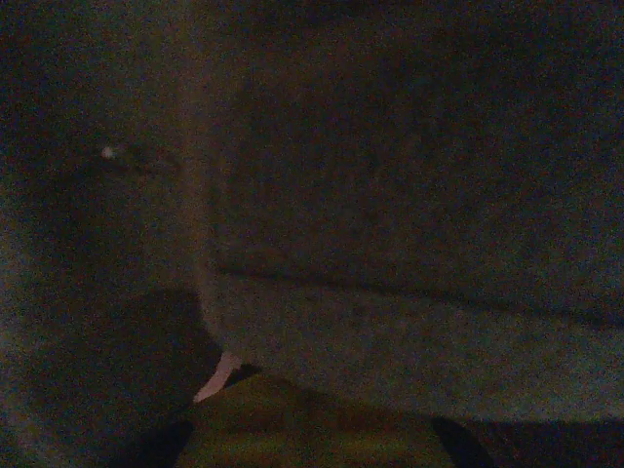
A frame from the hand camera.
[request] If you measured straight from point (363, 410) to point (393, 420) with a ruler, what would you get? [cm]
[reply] 0.5 centimeters
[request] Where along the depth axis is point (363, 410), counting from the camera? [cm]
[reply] 6.4 centimeters
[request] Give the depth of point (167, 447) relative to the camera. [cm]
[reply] 5.7 centimeters
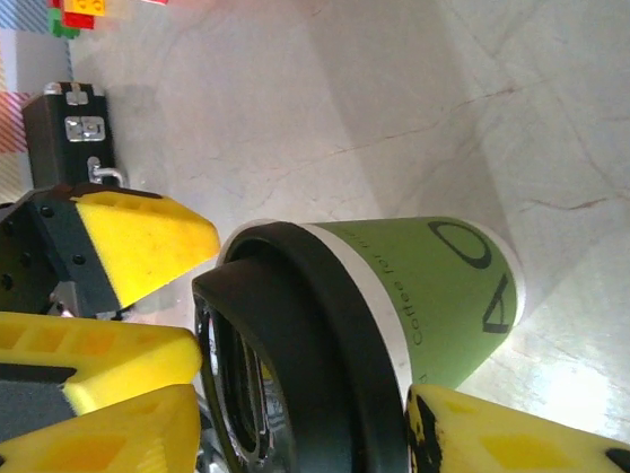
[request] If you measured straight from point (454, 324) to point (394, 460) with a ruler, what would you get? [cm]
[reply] 4.7 centimeters
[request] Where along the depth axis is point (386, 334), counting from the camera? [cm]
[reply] 11.4 centimeters
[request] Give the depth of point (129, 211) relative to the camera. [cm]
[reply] 19.3 centimeters
